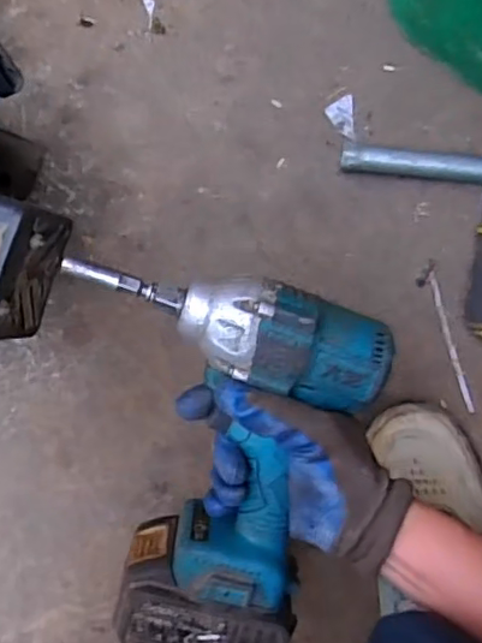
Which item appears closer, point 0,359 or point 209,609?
point 209,609

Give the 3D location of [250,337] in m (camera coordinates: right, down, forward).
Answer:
(0.005, 0.008, 0.371)

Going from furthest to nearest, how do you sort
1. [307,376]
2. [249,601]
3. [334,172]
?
[334,172]
[249,601]
[307,376]

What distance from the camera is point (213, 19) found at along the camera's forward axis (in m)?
0.589

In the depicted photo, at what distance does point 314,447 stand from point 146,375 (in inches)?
10.12

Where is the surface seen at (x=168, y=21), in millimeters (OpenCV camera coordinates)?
(-62, -259, 588)

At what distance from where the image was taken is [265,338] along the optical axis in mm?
372

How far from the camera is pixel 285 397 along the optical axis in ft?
1.262

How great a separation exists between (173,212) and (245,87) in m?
0.125

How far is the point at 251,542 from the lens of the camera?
433 millimetres

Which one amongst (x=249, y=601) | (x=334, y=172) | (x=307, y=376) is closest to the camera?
(x=307, y=376)

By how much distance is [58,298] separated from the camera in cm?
59.8

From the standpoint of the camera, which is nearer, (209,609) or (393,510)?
(393,510)

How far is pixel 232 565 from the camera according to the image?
1.376 ft

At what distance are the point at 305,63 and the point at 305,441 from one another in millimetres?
362

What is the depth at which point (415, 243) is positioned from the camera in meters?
0.591

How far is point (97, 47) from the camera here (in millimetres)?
587

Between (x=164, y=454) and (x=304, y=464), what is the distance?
0.247 metres

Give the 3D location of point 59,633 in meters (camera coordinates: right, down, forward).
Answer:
(-0.159, 0.273, 0.596)

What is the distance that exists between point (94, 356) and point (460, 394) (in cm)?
32.3

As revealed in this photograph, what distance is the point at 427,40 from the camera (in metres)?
0.552

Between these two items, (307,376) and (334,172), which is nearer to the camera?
(307,376)

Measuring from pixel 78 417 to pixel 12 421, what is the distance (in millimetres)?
57
